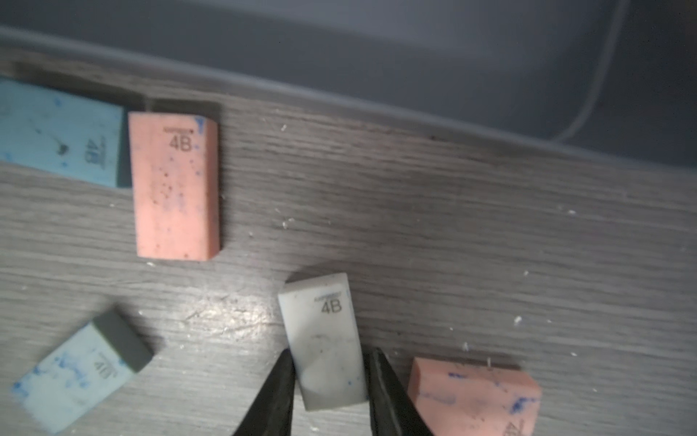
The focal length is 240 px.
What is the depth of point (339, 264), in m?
0.090
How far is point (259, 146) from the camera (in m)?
0.085
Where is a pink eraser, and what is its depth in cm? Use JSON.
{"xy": [172, 140], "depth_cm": 7.6}
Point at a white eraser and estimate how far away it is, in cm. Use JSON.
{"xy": [316, 300], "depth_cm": 8.2}
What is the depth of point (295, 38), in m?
0.077
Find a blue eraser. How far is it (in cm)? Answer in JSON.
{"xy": [64, 133], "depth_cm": 7.7}
